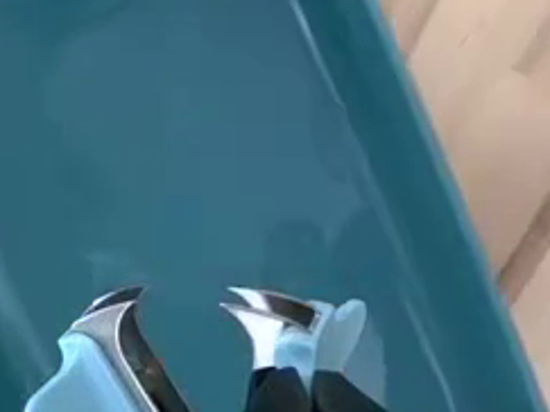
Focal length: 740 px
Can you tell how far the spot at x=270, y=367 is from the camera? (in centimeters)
about 11.7 cm

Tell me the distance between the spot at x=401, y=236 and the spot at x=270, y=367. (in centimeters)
about 13.4 cm

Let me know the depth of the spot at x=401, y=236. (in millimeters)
about 243 mm

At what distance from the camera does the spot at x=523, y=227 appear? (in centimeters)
about 24.0 cm

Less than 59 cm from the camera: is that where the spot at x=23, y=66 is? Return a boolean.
true

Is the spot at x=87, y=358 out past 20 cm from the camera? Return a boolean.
false

